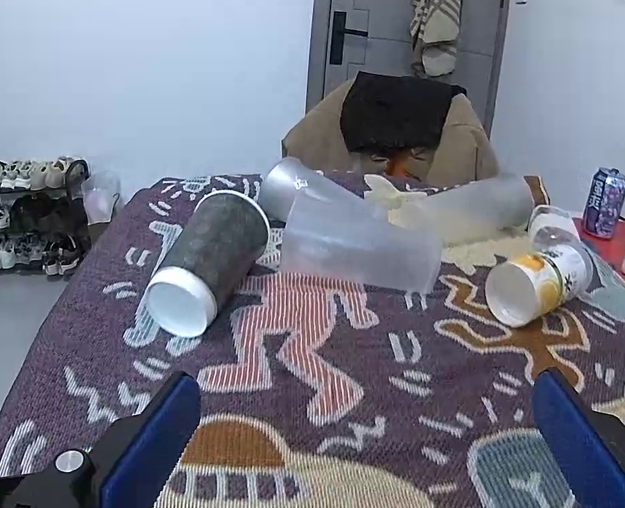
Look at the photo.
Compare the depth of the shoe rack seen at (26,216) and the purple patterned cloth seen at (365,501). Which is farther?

The shoe rack.

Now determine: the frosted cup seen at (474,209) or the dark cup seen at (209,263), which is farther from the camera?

The frosted cup.

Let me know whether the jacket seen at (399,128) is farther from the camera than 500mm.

Yes.

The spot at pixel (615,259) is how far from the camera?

~526mm.

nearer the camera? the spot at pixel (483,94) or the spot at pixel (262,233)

The spot at pixel (262,233).

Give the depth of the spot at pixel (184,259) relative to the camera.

~344mm.

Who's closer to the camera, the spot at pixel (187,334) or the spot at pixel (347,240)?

The spot at pixel (187,334).

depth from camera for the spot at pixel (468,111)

~999mm.

